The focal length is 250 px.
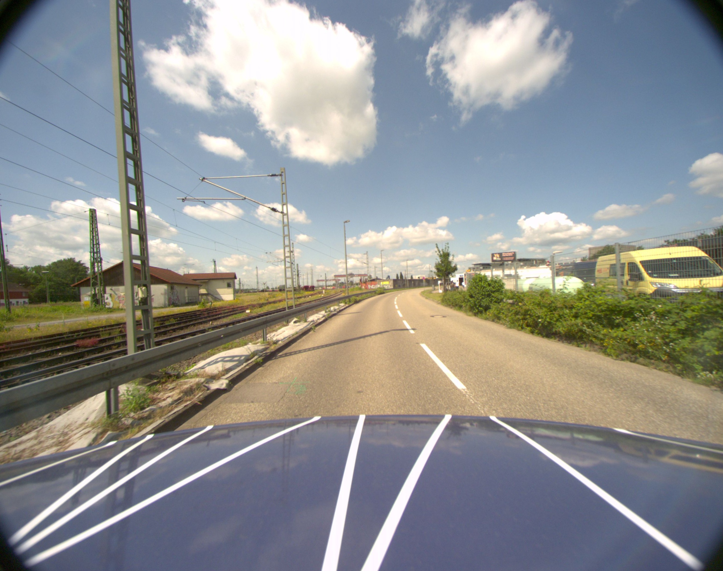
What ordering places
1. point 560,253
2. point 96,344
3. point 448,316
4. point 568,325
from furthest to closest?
point 560,253
point 448,316
point 96,344
point 568,325

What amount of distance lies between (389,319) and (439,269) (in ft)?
80.1

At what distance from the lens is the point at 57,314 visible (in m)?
26.8

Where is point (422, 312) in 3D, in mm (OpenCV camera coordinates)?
(3554, 1437, 15183)

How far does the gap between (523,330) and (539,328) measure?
960mm

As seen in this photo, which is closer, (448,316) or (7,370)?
(7,370)

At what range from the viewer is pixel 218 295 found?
55671 mm

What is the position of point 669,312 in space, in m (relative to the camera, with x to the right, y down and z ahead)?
(6.06, 0.47, 5.02)

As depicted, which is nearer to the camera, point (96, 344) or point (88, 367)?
point (88, 367)

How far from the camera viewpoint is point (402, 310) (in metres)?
16.7

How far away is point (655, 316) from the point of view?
4496 mm

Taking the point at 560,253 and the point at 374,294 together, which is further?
the point at 374,294

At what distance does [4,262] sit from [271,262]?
23.2 m

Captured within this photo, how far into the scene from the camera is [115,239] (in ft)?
12.3

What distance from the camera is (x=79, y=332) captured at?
45.3ft

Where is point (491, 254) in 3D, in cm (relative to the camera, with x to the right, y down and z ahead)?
(1749, -459, 3449)

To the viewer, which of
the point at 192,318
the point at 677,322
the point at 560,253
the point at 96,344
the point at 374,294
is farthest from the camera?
the point at 374,294

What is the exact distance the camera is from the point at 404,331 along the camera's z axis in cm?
923

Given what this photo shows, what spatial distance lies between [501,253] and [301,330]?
3252 cm

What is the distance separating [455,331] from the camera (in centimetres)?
882

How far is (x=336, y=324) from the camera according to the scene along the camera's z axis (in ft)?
36.8

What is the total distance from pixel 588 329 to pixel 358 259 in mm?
38805

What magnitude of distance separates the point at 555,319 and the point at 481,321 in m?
4.55
